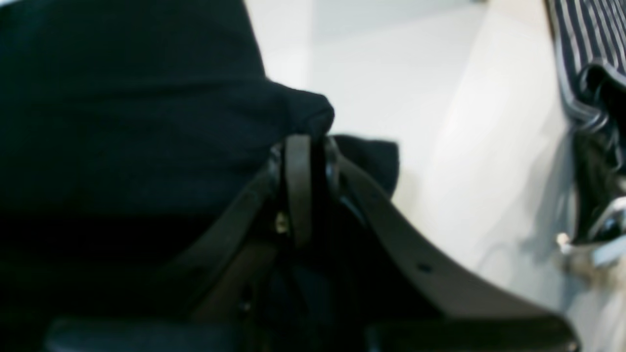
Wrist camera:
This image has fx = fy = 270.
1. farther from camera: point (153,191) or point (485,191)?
point (485,191)
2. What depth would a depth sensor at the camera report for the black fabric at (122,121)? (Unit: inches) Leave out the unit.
5
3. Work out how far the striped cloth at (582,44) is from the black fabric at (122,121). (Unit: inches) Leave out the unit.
15
